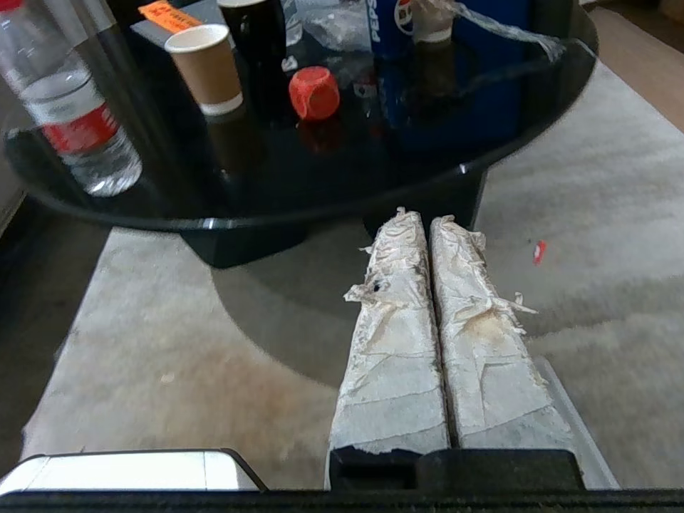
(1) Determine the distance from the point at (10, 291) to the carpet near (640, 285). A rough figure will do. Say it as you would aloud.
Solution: one hundred thirty-eight centimetres
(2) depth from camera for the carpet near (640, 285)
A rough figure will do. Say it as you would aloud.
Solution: eighty-two centimetres
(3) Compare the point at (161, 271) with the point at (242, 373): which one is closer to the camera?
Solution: the point at (242, 373)
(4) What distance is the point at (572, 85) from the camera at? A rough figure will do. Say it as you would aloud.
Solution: fifty-six centimetres
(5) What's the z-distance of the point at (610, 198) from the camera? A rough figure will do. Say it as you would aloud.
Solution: ninety-nine centimetres
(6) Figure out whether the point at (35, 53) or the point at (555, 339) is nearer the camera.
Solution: the point at (35, 53)
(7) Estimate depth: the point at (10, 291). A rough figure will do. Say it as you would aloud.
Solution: one hundred fourteen centimetres
